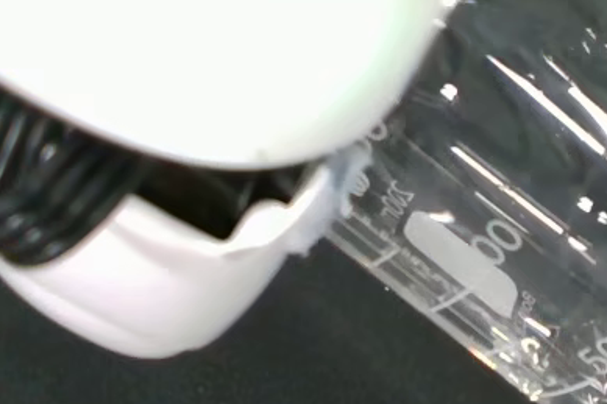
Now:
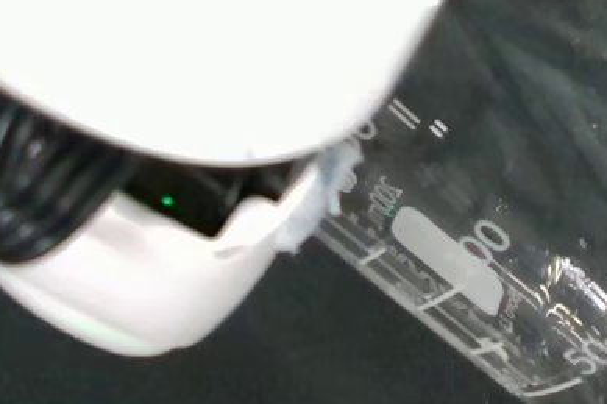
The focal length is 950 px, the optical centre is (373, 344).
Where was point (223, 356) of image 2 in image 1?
[348, 401]
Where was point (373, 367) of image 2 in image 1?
out of view
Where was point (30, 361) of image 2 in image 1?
out of view
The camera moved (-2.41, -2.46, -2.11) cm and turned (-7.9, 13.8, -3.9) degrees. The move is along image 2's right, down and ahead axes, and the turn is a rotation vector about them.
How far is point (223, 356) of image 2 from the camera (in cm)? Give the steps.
Same point in image 1: (348, 401)
Lens distortion: small
Without the rotation = (348, 401) rotated by (7.9, -13.8, 3.9) degrees = (113, 259)
Parallax in x = 113 - 223 = -110 px
Pixels from centre = 113 - 373 = -260 px
Depth = (focal length * move right - pixels from centre * move ahead) / parallax = (950 * (-2.41) - (-260) * (-2.11)) / (-110) = (-2289.5 - 548.6) / (-110) = -2838.1 / (-110) = 25.8 cm
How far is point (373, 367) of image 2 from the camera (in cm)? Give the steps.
Same point in image 1: out of view, so can't triangulate
Depth by eye ≈ 27.5 cm
